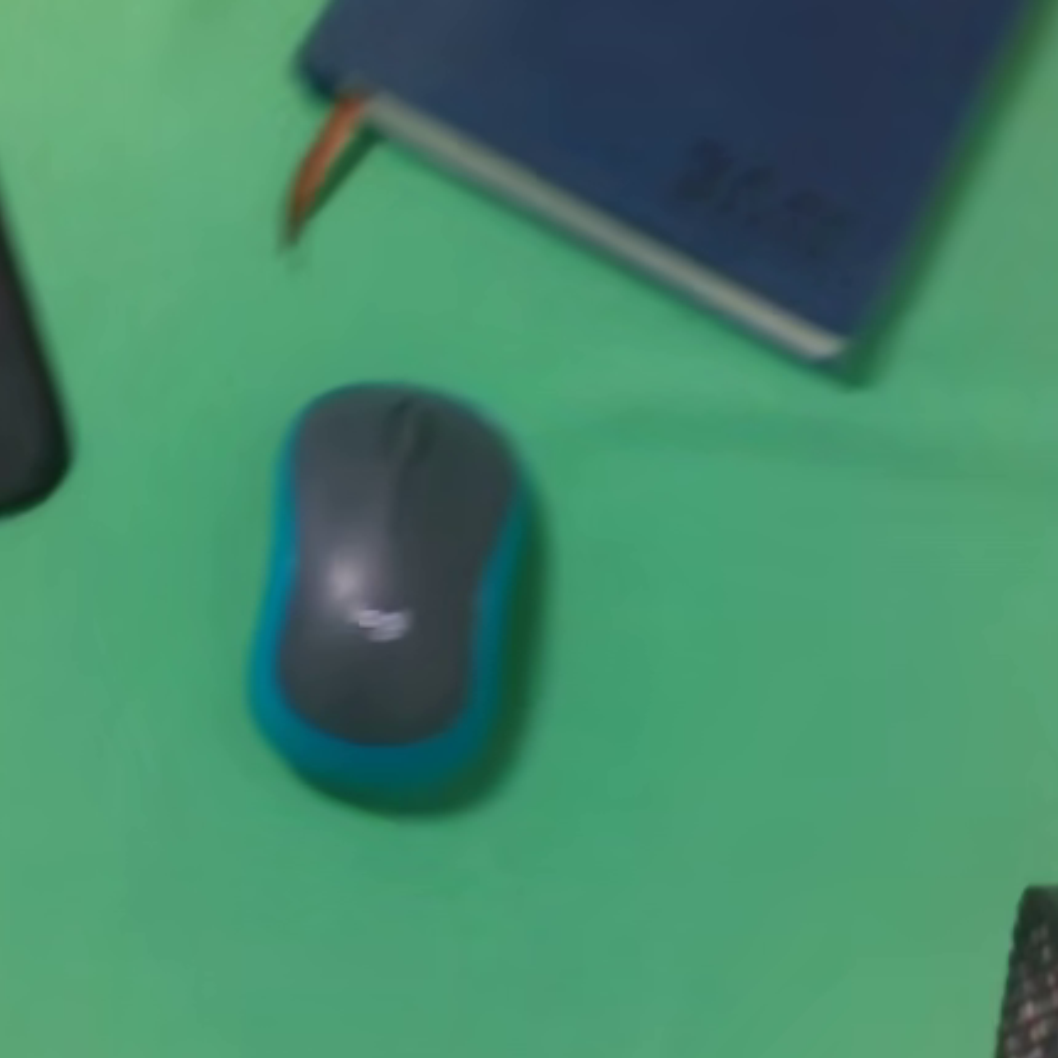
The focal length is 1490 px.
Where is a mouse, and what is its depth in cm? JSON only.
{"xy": [404, 503], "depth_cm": 33.2}
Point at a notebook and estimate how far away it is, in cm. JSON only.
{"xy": [754, 148], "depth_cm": 38.5}
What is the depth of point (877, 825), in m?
0.36
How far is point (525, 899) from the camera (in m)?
0.35
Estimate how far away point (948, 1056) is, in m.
0.34
